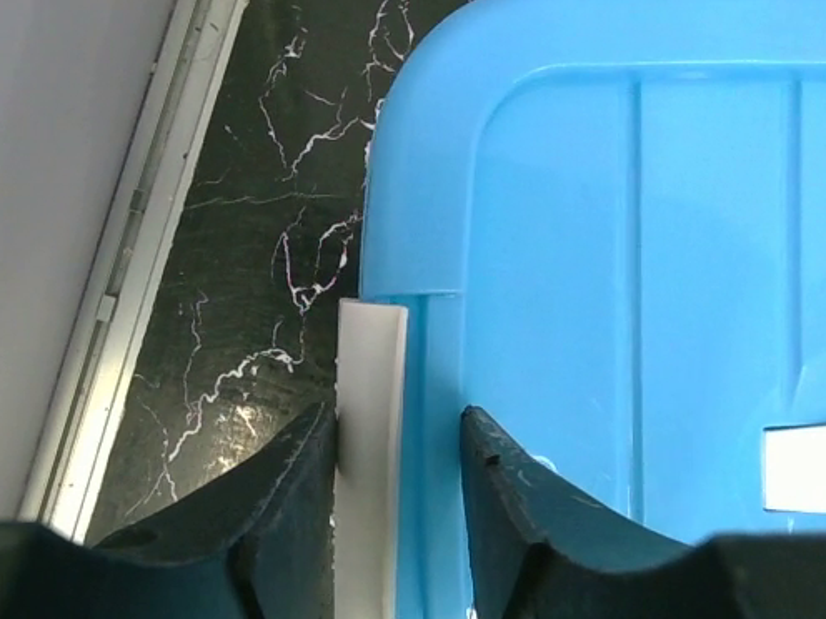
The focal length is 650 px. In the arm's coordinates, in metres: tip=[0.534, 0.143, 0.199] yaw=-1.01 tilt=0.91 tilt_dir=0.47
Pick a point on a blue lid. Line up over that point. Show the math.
Blue lid: pixel (648, 230)
Where the gripper would land: (397, 419)
Offset right in the image ≈ 0.061 m
Offset up in the image ≈ 0.047 m
Image right, in the arm's axes = (cos(yaw), sin(yaw)) = (cos(-1.01), sin(-1.01)) = (0.532, -0.847)
Image up, in the arm's axes = (-sin(yaw), cos(yaw)) = (0.847, 0.532)
Move = offset right · image right + offset up · image up = 0.061 · (0.532, -0.847) + 0.047 · (0.847, 0.532) = (0.072, -0.027) m
Target = tip + move = (0.534, 0.143) + (0.072, -0.027) = (0.606, 0.116) m
Length of the move = √(0.072² + (-0.027)²) = 0.077 m
Lined up already (within 0.02 m)? 0.077 ≥ 0.02, so no
